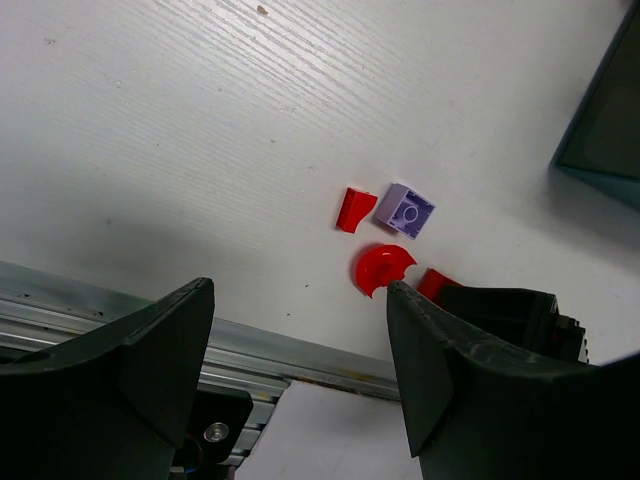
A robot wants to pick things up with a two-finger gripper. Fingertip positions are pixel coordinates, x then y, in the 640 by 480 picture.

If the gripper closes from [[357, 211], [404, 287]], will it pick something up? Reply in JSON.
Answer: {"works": false, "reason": "blocked"}

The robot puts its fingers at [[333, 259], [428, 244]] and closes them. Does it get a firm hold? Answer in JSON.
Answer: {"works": true}

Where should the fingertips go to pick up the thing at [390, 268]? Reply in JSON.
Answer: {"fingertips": [[356, 241], [394, 282]]}

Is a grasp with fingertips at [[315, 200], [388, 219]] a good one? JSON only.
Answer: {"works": false, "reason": "blocked"}

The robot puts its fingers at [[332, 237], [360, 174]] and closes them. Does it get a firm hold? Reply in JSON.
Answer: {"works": true}

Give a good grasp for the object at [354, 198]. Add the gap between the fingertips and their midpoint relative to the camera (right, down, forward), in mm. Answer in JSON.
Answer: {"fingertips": [[341, 246], [360, 169]], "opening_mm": 61, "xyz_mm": [30, -27, 304]}

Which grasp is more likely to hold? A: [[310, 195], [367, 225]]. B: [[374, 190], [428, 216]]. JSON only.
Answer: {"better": "B", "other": "finger_hits_object"}

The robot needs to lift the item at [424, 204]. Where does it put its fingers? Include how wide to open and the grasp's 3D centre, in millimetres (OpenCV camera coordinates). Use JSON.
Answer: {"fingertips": [[386, 233], [414, 184]], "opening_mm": 45, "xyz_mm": [71, -28, 316]}

